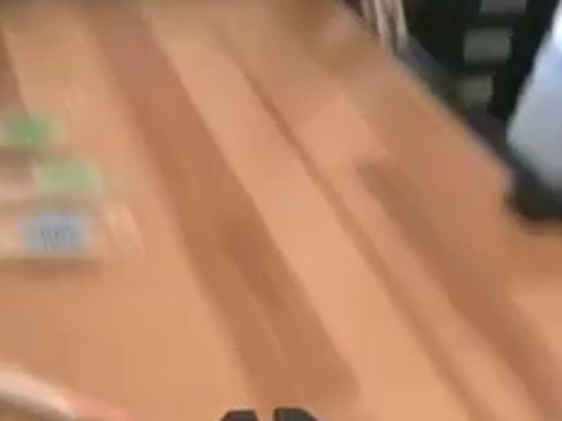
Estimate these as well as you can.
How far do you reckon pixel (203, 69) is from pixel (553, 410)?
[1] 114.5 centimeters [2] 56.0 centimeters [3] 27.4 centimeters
3
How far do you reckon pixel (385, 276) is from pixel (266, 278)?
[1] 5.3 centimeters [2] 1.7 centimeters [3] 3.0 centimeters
1
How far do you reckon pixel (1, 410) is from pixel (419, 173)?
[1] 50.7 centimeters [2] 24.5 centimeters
2
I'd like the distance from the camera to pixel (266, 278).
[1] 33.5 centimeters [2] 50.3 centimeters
1
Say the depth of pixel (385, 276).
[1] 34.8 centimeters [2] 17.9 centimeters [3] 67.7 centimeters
1
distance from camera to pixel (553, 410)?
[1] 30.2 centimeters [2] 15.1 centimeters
1
